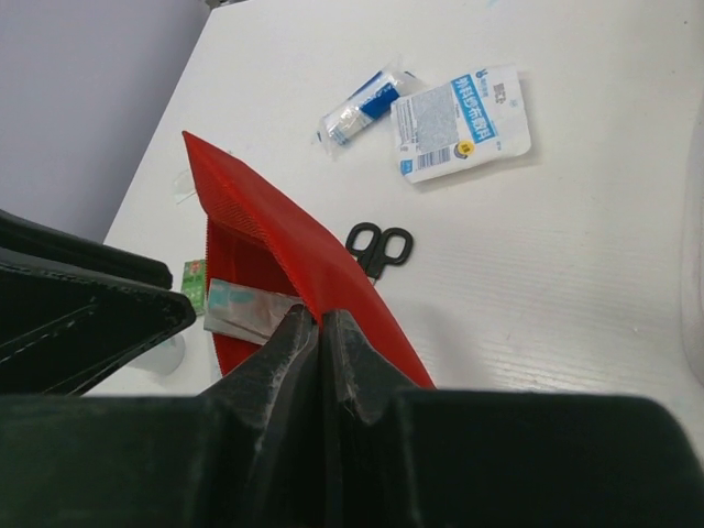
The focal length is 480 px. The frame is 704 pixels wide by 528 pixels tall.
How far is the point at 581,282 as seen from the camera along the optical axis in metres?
0.330

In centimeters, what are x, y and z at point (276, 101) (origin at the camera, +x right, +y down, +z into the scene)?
(-8.9, -19.0, 55.1)

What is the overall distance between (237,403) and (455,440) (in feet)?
0.166

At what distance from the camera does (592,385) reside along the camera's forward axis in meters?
0.305

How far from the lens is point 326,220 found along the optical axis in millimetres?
451

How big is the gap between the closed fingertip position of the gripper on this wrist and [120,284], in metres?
0.076

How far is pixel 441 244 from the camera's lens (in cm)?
38.7

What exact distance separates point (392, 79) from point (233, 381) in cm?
41.0

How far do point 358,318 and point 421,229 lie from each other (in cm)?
24.6

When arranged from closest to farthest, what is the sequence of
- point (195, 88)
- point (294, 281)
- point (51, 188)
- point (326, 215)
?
point (294, 281), point (326, 215), point (51, 188), point (195, 88)

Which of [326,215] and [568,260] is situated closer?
[568,260]

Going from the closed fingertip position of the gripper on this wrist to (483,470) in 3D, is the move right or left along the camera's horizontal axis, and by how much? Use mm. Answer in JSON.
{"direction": "right", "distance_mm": 19}

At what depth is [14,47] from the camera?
534 mm

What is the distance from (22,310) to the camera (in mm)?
146

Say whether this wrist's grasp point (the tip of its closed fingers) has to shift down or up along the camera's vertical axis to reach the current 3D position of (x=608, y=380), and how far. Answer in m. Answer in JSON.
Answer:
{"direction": "down", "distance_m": 0.055}

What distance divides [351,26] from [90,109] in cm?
36.8

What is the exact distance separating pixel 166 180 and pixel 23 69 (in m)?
0.209

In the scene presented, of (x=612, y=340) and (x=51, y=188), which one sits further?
(x=51, y=188)

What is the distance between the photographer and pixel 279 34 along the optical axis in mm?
598

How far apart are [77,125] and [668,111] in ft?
2.136

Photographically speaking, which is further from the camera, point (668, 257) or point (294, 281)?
point (668, 257)

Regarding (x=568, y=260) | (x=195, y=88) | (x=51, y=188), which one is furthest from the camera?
(x=195, y=88)

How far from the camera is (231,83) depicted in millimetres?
609

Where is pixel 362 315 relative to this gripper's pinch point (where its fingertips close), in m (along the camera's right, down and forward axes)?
(0.014, 0.001, 0.021)

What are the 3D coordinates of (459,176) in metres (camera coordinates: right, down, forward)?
(0.090, -0.074, 0.403)

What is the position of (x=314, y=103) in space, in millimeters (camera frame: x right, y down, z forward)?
(-42, -176, 520)

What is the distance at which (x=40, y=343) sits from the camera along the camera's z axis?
151mm
